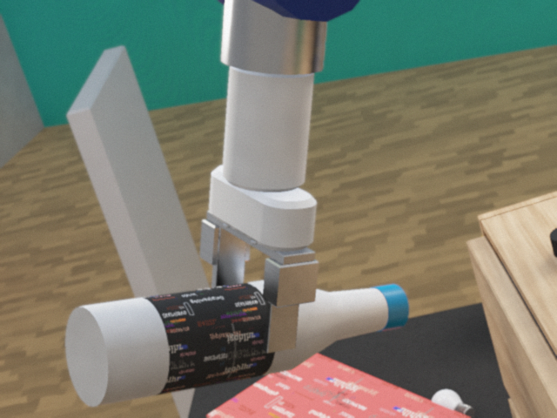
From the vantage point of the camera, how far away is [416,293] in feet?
10.862

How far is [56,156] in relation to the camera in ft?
16.396

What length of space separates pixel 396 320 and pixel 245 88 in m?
0.210

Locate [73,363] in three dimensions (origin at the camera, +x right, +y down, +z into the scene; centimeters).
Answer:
(-12.5, 9.4, 85.6)

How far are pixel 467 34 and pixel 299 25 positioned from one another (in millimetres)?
3881

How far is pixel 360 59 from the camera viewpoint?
478.7 centimetres

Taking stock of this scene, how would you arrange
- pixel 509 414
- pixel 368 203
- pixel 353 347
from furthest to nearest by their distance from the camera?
pixel 368 203
pixel 353 347
pixel 509 414

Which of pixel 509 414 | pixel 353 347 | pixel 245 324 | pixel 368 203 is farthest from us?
pixel 368 203

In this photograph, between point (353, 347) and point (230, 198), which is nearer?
point (230, 198)

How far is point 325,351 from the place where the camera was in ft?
4.765

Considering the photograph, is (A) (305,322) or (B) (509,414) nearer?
(A) (305,322)

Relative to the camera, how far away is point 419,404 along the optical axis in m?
1.235

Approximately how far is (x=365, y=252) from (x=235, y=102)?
2.763 metres

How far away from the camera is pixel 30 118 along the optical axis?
526.8cm

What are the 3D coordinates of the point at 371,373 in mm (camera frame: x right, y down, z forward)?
(91, 162, 1388)

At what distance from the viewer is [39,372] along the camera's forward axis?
11.524 ft

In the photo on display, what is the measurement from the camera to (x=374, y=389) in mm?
1278

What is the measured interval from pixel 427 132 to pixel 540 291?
11.403 ft

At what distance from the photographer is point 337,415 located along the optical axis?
49.48 inches

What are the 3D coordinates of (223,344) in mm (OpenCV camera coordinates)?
(-34, 82, 855)

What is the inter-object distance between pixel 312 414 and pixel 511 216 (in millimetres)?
493

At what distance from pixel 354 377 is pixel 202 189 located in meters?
3.020

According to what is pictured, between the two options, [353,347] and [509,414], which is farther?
[353,347]
